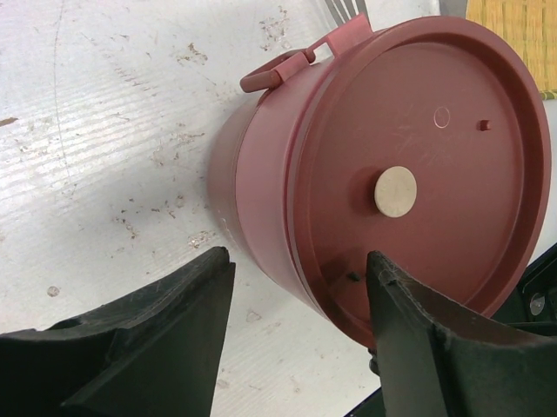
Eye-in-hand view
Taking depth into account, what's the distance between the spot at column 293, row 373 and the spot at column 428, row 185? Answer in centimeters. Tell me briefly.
Straight line: 24.0 centimetres.

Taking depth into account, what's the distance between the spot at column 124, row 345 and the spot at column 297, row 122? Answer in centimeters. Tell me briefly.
Straight line: 9.5 centimetres.

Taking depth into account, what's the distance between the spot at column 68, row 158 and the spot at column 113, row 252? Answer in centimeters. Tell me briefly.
Straight line: 6.8 centimetres.

